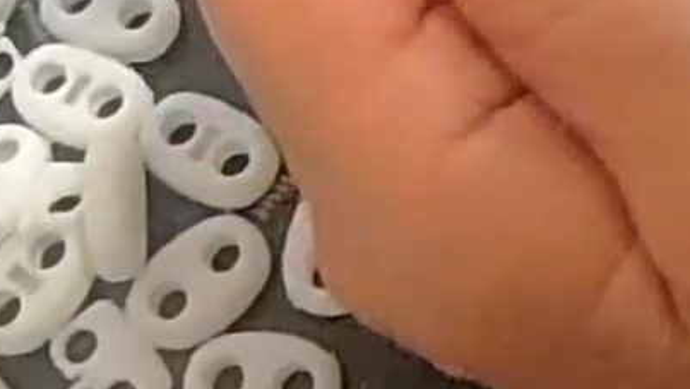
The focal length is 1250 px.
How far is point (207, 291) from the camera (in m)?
0.184
